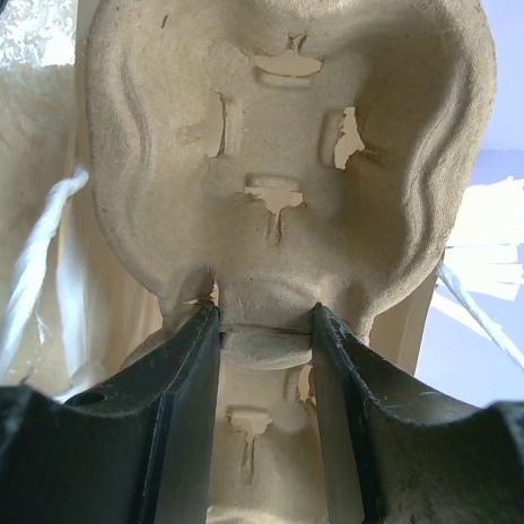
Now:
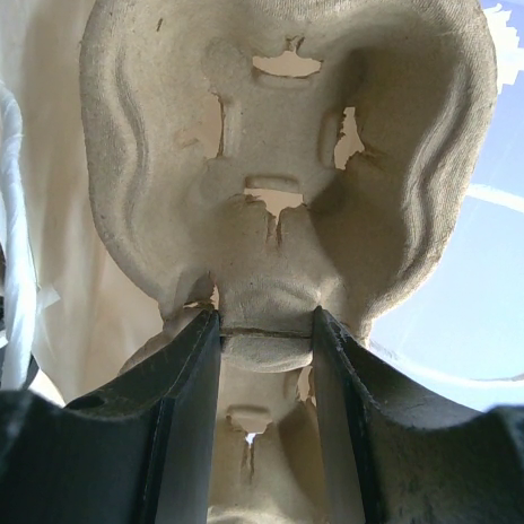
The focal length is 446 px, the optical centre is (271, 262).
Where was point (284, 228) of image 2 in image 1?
moved
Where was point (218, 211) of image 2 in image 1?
moved
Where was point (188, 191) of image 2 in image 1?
moved
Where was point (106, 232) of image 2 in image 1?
moved
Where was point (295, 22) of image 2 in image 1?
moved
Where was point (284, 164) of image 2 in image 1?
moved
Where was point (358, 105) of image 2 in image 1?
moved
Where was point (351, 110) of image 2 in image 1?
moved
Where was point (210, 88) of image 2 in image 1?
moved
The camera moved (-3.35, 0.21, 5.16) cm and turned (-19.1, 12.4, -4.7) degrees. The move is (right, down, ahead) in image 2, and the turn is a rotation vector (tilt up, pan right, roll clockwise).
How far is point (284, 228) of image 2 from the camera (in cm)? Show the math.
Match in image 1: it moved, so can't triangulate
Estimated depth ~ 15.2 cm
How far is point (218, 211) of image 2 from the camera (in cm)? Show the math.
Match in image 1: it moved, so can't triangulate
Estimated depth ~ 15.1 cm
